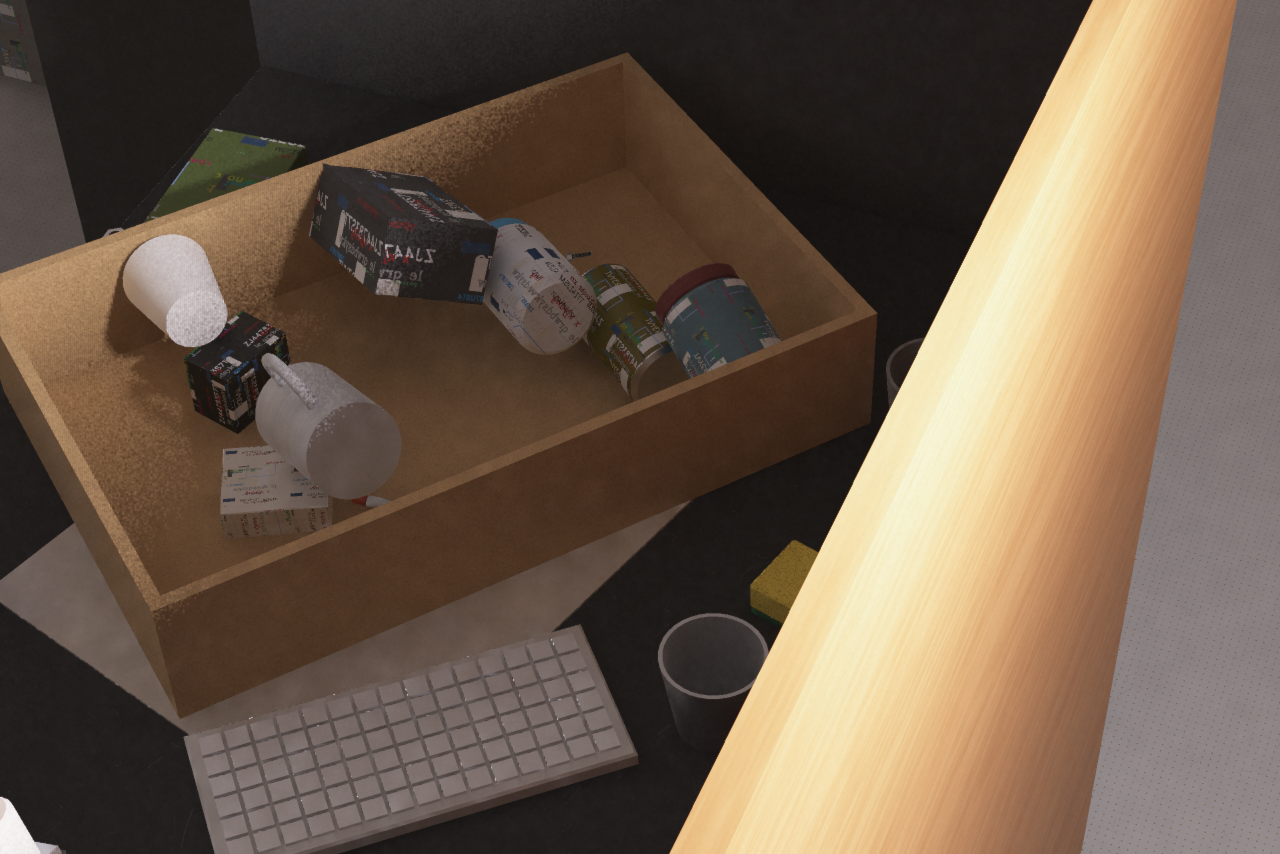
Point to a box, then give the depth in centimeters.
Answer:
(402, 235), 185.6 centimeters

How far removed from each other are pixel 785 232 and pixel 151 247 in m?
0.516

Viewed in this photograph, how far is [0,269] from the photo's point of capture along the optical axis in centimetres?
337.8

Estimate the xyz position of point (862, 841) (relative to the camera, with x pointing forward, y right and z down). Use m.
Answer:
(1.228, 0.116, 0.215)

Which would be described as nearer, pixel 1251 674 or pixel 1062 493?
pixel 1062 493

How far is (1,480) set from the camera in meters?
1.903

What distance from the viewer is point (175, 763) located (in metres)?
1.697

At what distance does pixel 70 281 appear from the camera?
1.923 m

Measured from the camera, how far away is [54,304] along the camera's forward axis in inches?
75.96

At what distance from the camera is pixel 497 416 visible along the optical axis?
6.342ft

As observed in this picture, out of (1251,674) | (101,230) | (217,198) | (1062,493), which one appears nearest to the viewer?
(1062,493)

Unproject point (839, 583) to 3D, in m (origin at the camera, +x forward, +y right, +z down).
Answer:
(1.026, 0.087, 0.068)

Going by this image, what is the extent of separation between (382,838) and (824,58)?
2.599ft

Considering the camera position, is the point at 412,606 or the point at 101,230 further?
the point at 101,230

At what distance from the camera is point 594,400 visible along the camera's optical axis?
194.4 centimetres

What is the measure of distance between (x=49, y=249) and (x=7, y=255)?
0.060 metres

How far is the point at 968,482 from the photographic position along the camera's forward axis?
4.075ft

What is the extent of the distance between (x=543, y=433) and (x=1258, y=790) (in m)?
1.164
